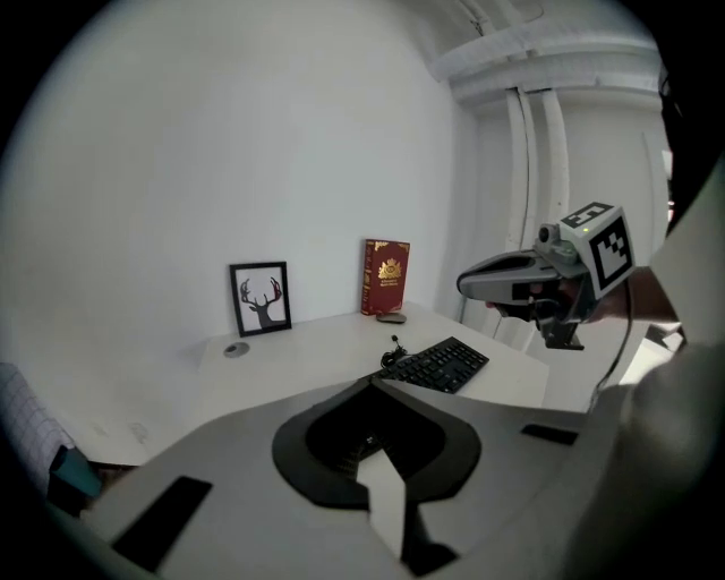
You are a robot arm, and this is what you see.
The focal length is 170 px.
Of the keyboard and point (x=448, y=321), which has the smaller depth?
the keyboard
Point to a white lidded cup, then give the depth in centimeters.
not in the image
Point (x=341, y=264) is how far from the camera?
56.1 centimetres
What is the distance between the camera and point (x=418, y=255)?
74.5 centimetres
